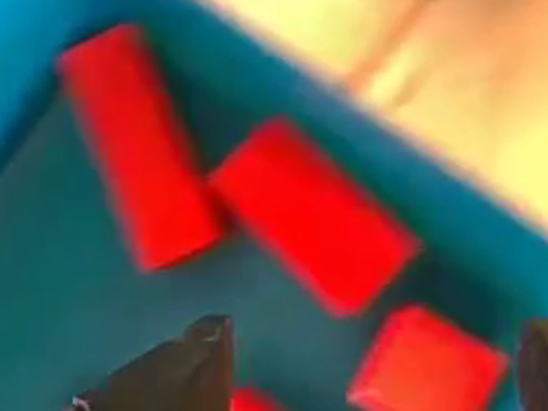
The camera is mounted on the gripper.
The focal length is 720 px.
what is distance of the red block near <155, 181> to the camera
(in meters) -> 0.218 m
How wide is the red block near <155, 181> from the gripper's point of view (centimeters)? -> 2.8 cm
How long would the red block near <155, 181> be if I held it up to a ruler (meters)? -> 0.074 m
